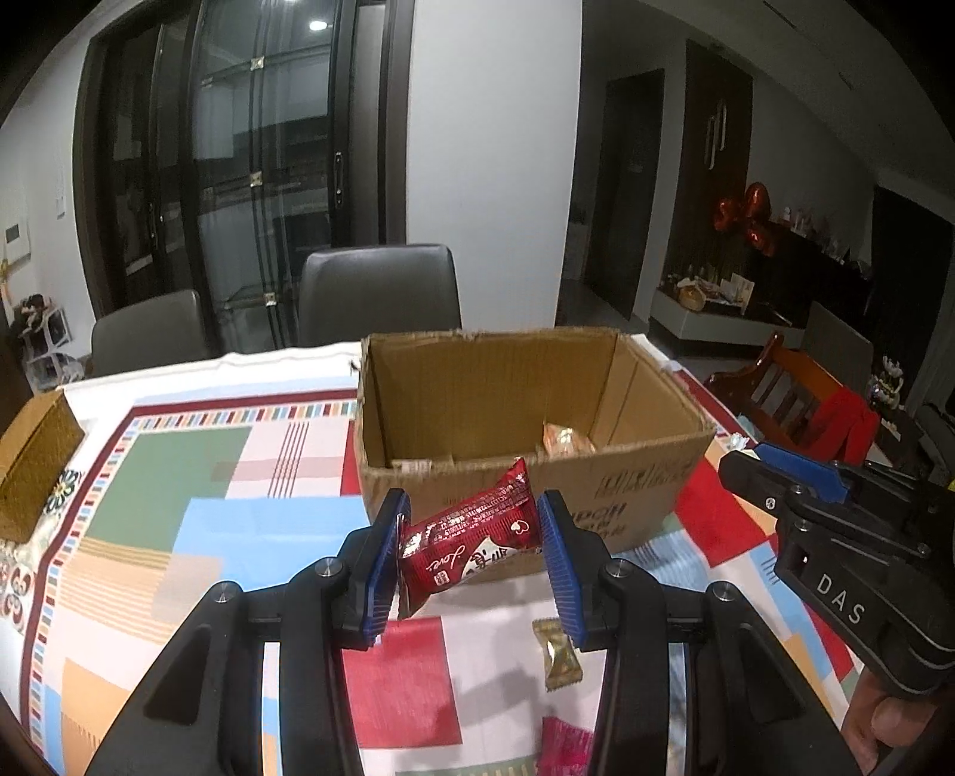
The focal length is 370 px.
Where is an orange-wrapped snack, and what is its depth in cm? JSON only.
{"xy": [564, 442], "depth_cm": 33.5}
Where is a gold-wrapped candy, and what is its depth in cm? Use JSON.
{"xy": [558, 654], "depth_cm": 21.5}
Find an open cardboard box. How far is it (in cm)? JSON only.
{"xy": [633, 478], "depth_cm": 21.1}
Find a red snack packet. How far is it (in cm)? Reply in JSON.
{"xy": [472, 538], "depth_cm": 10.0}
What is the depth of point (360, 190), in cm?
111.7
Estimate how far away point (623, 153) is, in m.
2.345
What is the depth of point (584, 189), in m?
2.888
